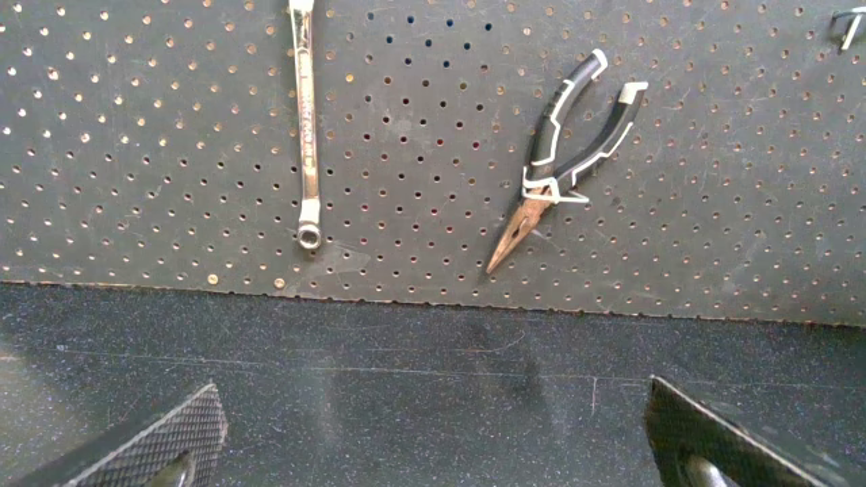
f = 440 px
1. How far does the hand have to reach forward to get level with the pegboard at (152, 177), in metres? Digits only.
0.221
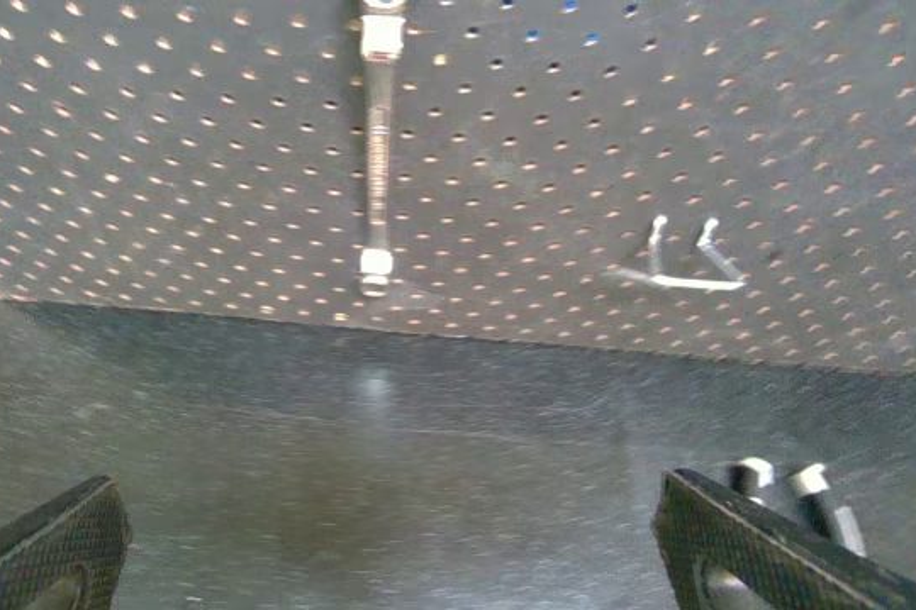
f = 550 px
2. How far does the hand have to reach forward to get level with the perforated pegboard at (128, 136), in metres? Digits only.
0.228
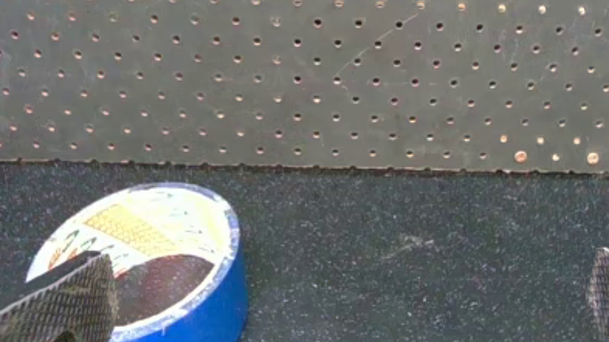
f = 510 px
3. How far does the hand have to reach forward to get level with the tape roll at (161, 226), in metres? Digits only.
0.135
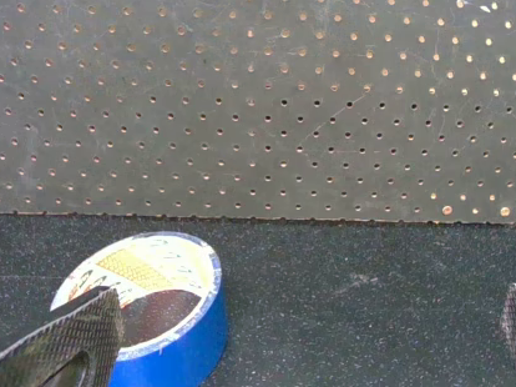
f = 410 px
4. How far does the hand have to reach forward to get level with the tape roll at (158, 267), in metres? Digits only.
0.135
